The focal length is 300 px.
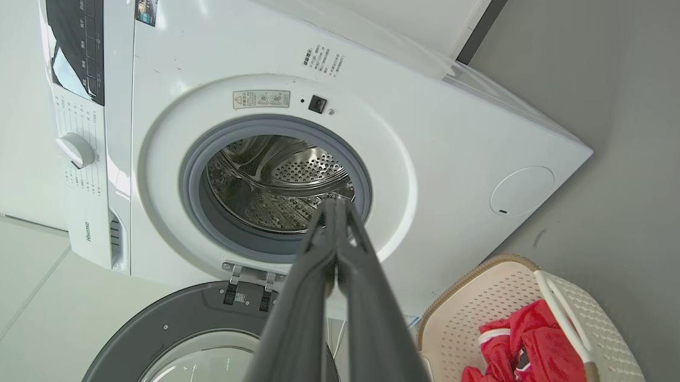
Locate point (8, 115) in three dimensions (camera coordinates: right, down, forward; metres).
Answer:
(-1.177, -0.269, 0.966)

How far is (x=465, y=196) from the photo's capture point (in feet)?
1.732

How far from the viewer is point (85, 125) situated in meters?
0.422

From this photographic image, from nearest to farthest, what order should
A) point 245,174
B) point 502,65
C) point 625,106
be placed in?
point 625,106
point 502,65
point 245,174

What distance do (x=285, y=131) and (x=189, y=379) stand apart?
0.473 m

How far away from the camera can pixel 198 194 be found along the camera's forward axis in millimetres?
520

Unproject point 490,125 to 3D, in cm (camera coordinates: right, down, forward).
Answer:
(22.1, -9.8, 44.6)

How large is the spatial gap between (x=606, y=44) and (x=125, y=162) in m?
0.874

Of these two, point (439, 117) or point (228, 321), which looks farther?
point (228, 321)

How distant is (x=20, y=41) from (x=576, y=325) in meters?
1.472

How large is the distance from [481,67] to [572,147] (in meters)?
0.502

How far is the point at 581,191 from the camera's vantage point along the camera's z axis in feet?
1.723

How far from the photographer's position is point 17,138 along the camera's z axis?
1.019m

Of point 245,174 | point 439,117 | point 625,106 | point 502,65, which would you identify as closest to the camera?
point 439,117

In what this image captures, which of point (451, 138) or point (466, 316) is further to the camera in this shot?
point (466, 316)

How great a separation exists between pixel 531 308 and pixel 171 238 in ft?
2.178

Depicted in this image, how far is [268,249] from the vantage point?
0.636 metres

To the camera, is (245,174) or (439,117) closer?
(439,117)

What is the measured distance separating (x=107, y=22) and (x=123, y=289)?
114.1cm

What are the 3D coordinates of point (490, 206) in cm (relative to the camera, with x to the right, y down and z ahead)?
(27.0, 2.9, 54.7)

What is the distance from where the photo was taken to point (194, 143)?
45.3 centimetres

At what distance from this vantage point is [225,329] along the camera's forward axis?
1.858 ft

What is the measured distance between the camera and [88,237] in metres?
0.562
